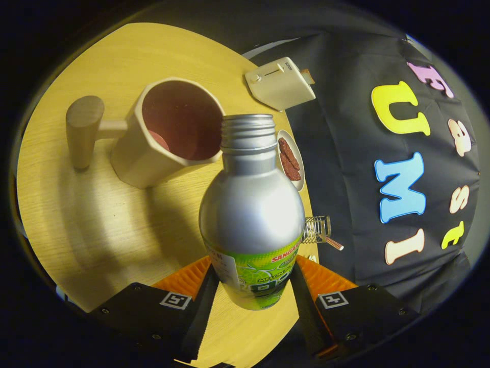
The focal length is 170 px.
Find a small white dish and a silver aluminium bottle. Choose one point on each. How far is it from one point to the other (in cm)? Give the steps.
Small white dish: at (297, 177), depth: about 50.4 cm
Silver aluminium bottle: at (249, 209), depth: about 7.6 cm
Difference in the image plane: about 14.3 cm
Depth difference = 50.4 - 7.6 = 42.8 cm
Straight-line distance = sqrt(difference in the image plane^2 + depth difference^2) = sqrt(14.3^2 + 42.8^2) = 45.1 cm
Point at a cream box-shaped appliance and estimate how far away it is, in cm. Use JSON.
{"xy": [279, 82], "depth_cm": 36.6}
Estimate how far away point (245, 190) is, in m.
0.078
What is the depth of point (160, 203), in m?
0.188
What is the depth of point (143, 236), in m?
0.158
